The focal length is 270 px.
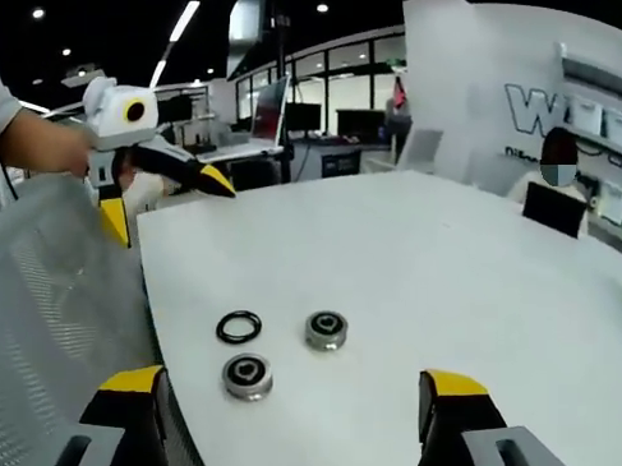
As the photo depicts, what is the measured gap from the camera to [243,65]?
756mm

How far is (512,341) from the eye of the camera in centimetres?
23.8

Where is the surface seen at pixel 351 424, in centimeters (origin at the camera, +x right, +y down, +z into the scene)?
(3.4, 14.9, 17.1)

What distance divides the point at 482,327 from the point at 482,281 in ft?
0.373

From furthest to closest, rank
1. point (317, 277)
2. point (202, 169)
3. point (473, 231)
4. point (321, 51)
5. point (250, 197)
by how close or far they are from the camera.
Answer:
point (321, 51)
point (250, 197)
point (473, 231)
point (317, 277)
point (202, 169)

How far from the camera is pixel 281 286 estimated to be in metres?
0.339

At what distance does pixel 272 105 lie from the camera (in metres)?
0.841

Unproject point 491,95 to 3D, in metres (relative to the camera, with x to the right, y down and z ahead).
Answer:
(1.489, -1.124, 1.633)

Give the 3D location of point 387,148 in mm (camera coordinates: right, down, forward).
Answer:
(704, -767, 2316)

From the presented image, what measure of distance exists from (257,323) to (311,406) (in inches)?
4.35

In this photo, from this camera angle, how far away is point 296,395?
0.197 meters

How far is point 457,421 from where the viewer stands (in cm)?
6.3

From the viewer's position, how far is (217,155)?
801 millimetres

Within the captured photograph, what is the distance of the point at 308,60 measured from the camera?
147.67 inches

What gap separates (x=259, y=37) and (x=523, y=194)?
47.26 inches

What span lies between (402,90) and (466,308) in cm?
258.4

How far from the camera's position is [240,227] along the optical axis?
0.507m

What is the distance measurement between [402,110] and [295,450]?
2.674 m

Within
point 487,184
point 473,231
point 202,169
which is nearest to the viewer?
point 202,169

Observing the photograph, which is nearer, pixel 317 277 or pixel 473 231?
pixel 317 277

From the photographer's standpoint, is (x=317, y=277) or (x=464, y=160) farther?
(x=464, y=160)

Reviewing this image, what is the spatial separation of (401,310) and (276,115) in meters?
0.718

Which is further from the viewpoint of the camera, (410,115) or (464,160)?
(410,115)
